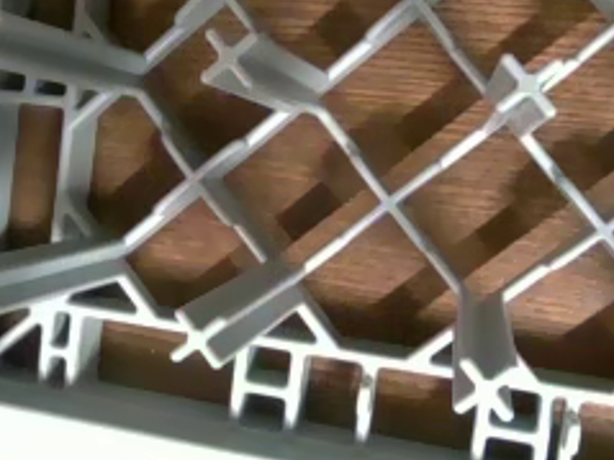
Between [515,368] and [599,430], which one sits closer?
[515,368]

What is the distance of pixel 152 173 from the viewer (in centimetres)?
25.3

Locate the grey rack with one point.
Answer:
[476, 116]

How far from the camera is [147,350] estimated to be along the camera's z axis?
0.26 metres

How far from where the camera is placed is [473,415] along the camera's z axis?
240 millimetres

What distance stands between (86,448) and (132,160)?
85 millimetres

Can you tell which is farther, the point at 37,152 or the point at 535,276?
the point at 37,152

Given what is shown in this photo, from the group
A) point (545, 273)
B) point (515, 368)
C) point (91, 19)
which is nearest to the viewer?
point (515, 368)

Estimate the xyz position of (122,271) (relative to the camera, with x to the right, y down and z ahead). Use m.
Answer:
(-0.053, 0.012, 0.237)

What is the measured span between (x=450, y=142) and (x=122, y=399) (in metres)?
0.12

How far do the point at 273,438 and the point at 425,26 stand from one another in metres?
0.12

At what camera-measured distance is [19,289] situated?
0.19 metres

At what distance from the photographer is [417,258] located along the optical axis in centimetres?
24.2

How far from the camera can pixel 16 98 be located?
24.2cm

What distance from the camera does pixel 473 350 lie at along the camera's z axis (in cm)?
16.2

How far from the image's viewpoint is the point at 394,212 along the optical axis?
223 mm

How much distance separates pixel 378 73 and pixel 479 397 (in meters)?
0.12

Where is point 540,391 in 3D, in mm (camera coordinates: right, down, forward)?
(60, 42, 221)
